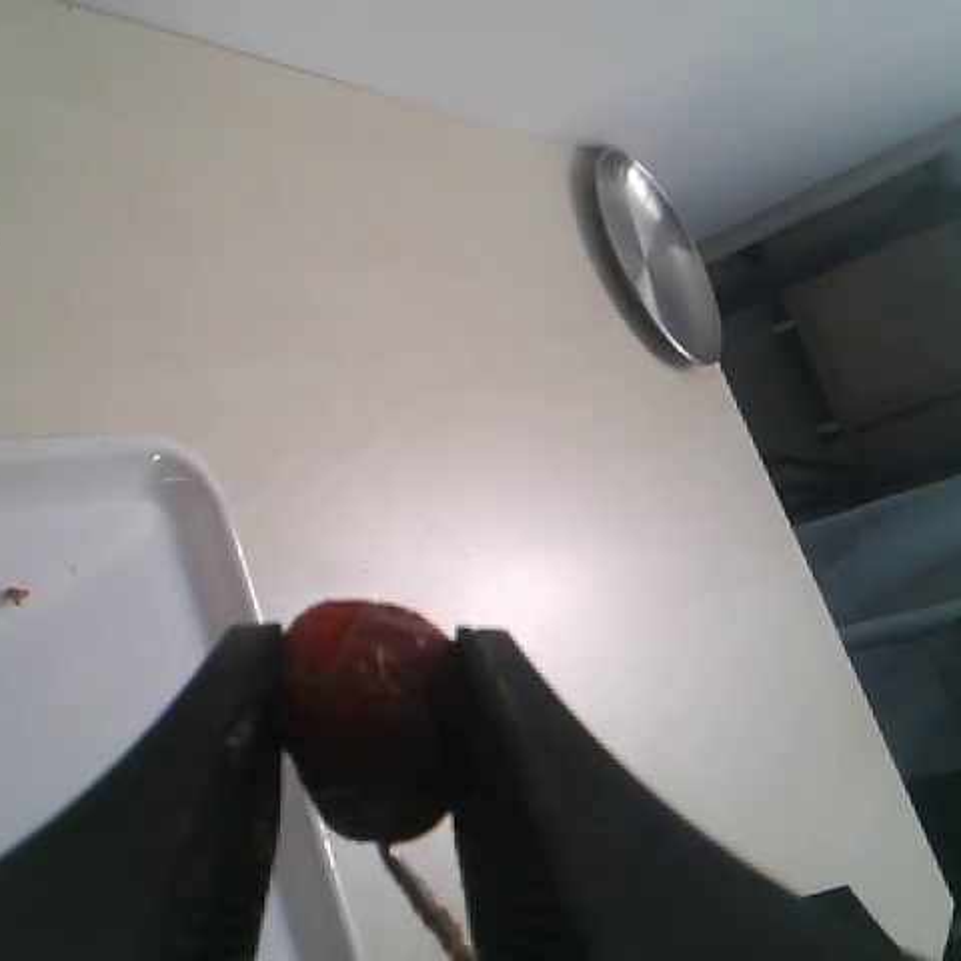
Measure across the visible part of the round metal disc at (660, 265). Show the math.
Actual size ≈ 19.9 cm
Endpoints: (601, 155), (713, 363)
Apparent size = sqrt((713 - 601)^2 + (363 - 155)^2) = 236 px
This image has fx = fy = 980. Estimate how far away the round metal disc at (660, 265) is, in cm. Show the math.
Distance = focal length * actual size / apparent size = 980 * 19.9 / 236 = 82.6 cm
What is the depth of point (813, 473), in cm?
287.1
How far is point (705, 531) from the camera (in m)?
0.714
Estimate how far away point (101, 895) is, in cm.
6.5
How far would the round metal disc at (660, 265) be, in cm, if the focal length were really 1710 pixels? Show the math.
Distance = focal length * actual size / apparent size = 1710 * 19.9 / 236 = 144.2 cm
